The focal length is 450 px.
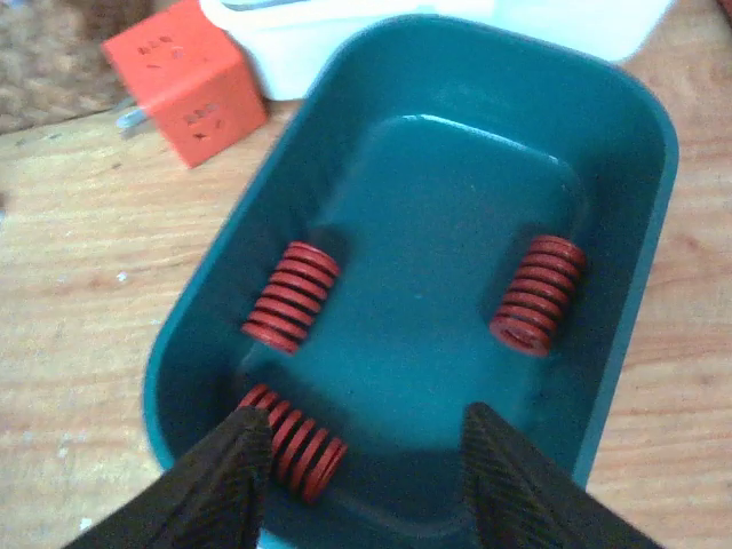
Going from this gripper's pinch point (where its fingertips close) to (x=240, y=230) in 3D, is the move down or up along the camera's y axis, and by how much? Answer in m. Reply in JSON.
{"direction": "up", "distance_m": 0.051}

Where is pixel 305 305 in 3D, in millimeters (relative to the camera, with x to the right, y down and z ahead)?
(-27, 16, 217)

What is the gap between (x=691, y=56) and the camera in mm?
283

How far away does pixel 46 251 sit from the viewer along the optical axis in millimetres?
267

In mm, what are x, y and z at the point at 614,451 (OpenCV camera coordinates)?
(120, 85, 208)

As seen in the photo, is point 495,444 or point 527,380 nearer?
point 495,444

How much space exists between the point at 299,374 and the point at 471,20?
206 mm

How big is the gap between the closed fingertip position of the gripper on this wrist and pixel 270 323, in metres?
0.122

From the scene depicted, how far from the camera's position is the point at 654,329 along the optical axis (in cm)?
22.7

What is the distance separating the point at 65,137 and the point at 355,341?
0.791 ft

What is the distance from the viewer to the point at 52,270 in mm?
262

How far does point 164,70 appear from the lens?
231mm

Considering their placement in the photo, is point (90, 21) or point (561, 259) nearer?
point (561, 259)

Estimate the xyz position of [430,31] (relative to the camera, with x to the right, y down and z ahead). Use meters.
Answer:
(0.034, -0.121, 0.222)

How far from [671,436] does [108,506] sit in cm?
27.4

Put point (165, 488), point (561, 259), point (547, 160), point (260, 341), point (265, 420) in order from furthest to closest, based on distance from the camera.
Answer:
point (547, 160)
point (260, 341)
point (561, 259)
point (265, 420)
point (165, 488)

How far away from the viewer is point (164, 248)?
0.262 meters

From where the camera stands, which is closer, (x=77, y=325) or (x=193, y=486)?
(x=193, y=486)

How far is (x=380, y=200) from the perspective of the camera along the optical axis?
258 mm

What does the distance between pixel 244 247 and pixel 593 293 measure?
6.26 inches

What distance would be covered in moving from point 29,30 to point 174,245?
0.429ft

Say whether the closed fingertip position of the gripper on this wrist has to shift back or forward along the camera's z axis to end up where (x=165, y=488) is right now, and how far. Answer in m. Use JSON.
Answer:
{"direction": "back", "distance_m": 0.035}

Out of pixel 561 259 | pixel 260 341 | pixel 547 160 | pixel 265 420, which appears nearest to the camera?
pixel 265 420

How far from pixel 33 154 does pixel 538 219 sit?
32.3 centimetres

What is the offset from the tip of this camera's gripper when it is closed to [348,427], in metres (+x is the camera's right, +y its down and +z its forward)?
(-0.008, 0.043, 0.121)

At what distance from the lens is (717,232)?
0.794 feet

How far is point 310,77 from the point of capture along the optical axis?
0.268 meters
